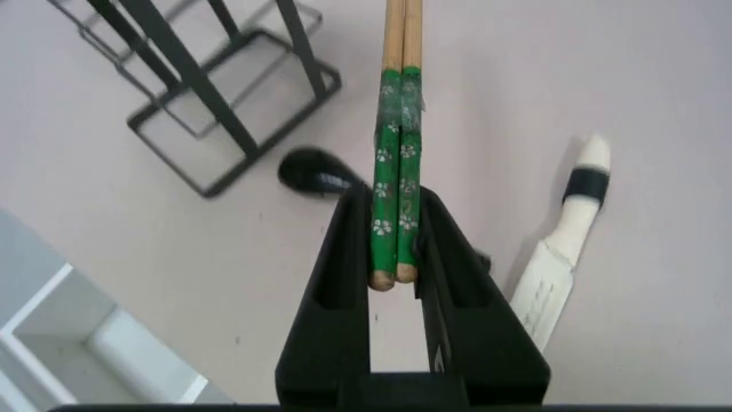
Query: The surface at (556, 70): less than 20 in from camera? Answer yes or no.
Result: Yes.
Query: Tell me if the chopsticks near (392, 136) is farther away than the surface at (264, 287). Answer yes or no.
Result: No.
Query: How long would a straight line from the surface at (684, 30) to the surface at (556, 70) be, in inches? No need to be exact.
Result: Straight-line distance, the surface at (684, 30) to the surface at (556, 70): 5 in.
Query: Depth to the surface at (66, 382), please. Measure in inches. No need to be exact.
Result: The range from the camera to the surface at (66, 382) is 21 in.
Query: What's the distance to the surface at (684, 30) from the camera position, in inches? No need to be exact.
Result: Looking through the camera, the surface at (684, 30) is about 13 in away.
